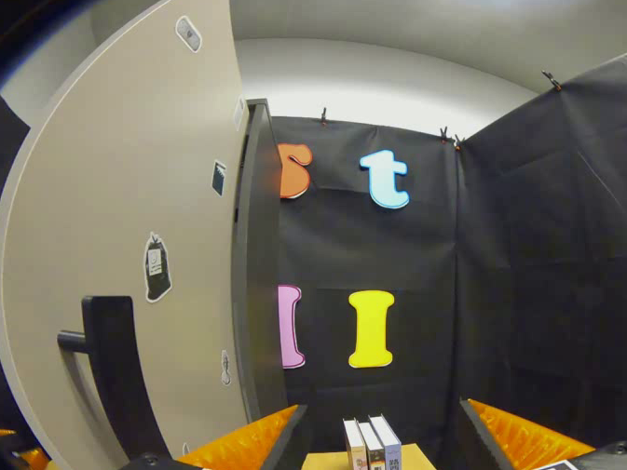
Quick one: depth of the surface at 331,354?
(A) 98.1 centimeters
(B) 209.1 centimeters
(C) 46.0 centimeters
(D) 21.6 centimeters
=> A
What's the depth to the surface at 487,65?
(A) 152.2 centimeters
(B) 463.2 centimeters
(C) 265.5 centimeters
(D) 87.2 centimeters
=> A
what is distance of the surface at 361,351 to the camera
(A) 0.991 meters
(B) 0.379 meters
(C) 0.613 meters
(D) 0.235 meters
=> A
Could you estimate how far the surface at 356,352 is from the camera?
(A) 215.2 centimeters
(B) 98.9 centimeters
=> B
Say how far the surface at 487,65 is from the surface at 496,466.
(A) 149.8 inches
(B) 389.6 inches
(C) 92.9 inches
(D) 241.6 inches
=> C
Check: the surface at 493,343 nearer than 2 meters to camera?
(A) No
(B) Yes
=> B
